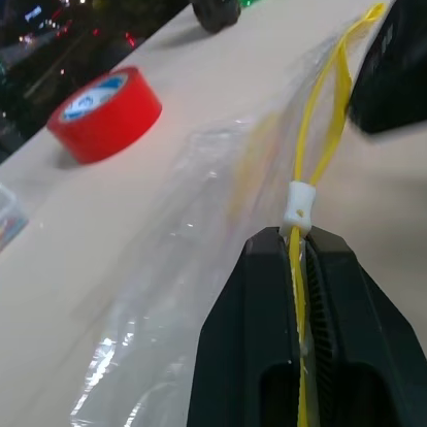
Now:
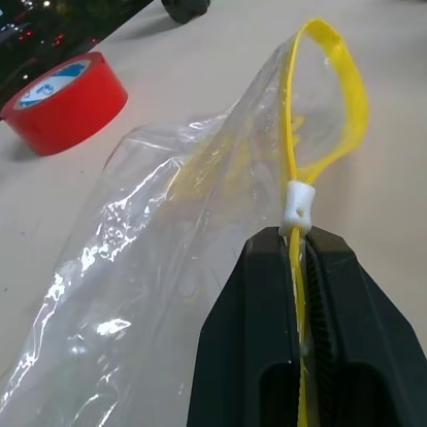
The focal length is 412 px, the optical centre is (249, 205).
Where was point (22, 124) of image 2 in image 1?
[66, 135]
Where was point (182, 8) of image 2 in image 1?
[213, 19]
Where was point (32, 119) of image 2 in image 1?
[75, 131]
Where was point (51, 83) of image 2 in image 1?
[91, 95]
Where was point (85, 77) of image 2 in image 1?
[123, 91]
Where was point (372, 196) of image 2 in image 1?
[388, 226]
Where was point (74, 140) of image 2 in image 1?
[113, 150]
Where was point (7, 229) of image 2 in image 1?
[55, 235]
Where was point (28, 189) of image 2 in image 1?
[72, 196]
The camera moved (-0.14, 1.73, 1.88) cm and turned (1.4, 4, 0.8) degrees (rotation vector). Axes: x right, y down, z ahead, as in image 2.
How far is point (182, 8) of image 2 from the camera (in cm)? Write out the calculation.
Match in image 1: (213, 19)
Lens distortion: small
Without the rotation = (213, 19) rotated by (-1.4, -4, -0.8) degrees = (182, 30)
Disparity in y = 30 - 8 = 22 px
Pixels from centre = 30 - 205 = -175 px
Depth = (focal length * move down - pixels from centre * move ahead) / disparity = (412 * 1.73 - (-175) * 1.88) / 22 = (712.76 - (-329)) / 22 = 1041.76 / 22 = 47.4 cm
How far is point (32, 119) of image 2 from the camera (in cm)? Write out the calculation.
Match in image 1: (75, 131)
Lens distortion: small
Without the rotation = (75, 131) rotated by (-1.4, -4, -0.8) degrees = (40, 142)
Disparity in y = 142 - 119 = 23 px
Pixels from centre = 142 - 205 = -63 px
Depth = (focal length * move down - pixels from centre * move ahead) / disparity = (412 * 1.73 - (-63) * 1.88) / 23 = (712.76 - (-118.44)) / 23 = 831.2 / 23 = 36.1 cm
